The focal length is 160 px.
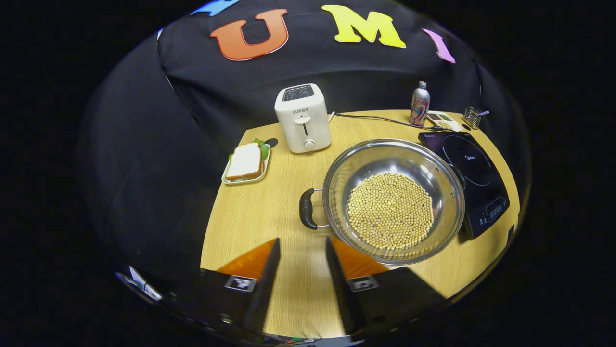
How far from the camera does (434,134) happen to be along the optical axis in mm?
322

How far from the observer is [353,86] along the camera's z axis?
494 millimetres

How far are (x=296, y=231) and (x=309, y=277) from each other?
106 mm

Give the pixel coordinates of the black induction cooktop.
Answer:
(474, 168)

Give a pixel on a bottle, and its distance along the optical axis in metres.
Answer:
(420, 103), 0.353 metres

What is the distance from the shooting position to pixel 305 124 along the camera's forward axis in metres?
0.348

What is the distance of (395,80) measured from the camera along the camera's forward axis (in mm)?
451

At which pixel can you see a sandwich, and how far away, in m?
(247,162), 0.387 m

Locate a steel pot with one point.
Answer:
(447, 193)

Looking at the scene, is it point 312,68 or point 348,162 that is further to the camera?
point 312,68

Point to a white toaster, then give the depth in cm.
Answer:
(303, 118), 33.4 cm

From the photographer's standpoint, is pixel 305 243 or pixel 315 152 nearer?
pixel 305 243

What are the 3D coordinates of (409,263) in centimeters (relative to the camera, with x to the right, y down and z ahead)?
(14.0, 13.7, 14.5)

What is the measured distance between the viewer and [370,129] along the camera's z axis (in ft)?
1.506

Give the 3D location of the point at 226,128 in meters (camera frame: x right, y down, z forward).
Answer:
(-0.362, -0.239, 0.594)

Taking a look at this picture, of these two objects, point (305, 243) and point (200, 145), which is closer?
point (305, 243)

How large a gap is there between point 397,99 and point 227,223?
82.5 cm

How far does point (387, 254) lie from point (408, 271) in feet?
0.534

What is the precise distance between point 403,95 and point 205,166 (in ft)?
3.184

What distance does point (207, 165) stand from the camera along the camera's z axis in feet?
1.940

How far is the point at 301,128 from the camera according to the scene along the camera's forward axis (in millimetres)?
358

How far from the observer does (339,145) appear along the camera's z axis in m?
0.427
